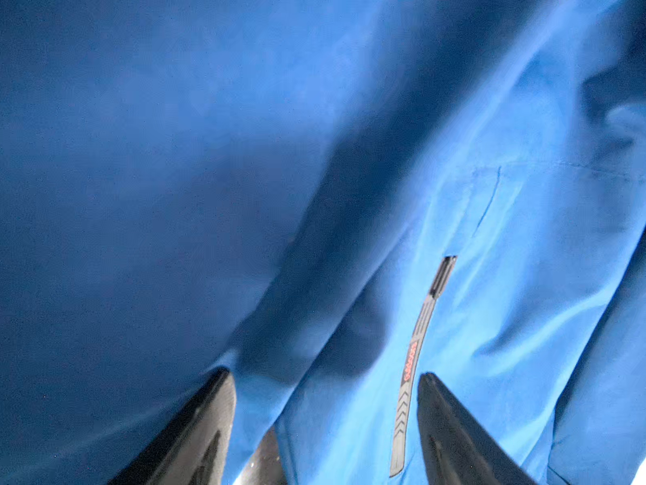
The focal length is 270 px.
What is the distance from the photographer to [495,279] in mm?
145

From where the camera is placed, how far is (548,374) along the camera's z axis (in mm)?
183

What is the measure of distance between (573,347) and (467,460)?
17.4cm

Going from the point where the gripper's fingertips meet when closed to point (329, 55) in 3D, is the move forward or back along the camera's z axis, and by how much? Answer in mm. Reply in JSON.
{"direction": "back", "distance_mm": 29}

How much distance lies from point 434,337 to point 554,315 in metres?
0.076

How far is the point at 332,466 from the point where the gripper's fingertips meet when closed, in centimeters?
5.6

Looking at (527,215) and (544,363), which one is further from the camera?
(544,363)

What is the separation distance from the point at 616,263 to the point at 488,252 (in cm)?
7.7

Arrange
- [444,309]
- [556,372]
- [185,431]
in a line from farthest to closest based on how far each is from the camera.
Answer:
[556,372] → [444,309] → [185,431]

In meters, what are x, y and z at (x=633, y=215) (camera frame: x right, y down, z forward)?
(0.156, -0.013, 0.134)

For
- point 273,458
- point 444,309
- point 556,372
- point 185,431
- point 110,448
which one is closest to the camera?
point 185,431

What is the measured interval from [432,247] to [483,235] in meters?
0.030

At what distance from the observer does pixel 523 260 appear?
14.8 cm

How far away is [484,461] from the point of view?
6.1cm

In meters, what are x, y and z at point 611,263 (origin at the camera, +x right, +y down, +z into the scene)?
(0.156, 0.011, 0.146)

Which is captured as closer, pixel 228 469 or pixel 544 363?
pixel 228 469

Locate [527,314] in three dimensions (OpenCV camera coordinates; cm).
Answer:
(12.0, 3.9, 15.9)

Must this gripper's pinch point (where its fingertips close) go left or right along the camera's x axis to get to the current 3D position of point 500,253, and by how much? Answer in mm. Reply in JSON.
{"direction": "right", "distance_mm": 91}

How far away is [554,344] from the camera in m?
0.178

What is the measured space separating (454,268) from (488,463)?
79 millimetres

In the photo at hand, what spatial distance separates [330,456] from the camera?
12.1 cm

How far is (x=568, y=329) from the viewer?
0.174 m

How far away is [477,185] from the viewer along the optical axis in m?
0.108

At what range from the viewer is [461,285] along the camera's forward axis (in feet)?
0.446

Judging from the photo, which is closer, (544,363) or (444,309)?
(444,309)

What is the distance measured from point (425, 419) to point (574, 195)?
0.131m

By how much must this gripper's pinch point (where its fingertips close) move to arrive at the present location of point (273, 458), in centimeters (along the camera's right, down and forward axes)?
(-2.2, 3.9, 2.2)
